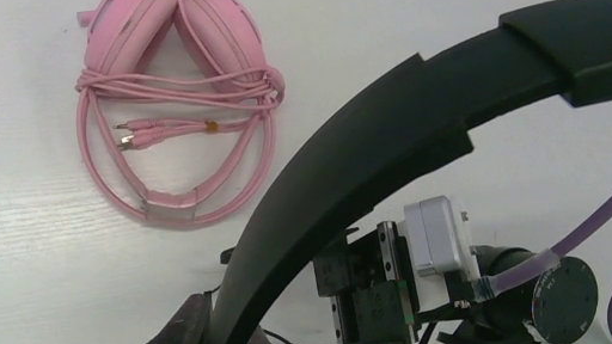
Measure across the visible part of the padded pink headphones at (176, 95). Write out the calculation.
True span ≈ 18.0 cm
Edge pixels: (80, 93), (281, 99)
Span in the image = √((281 - 80)² + (99 - 93)²) = 201 px
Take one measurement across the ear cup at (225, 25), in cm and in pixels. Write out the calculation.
True span ≈ 6.2 cm
Edge pixels: (181, 37), (252, 19)
Span in the image = √((252 - 181)² + (37 - 19)²) = 73 px
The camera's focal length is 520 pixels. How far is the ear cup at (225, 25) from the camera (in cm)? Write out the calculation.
Distance = focal length · true span / span in the image = 520 · 6.2 / 73 = 44.2 cm
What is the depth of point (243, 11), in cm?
43.2
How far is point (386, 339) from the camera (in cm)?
32.3
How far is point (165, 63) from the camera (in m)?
0.504
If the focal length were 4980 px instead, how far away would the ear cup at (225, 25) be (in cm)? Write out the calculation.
Distance = focal length · true span / span in the image = 4980 · 6.2 / 73 = 423.0 cm
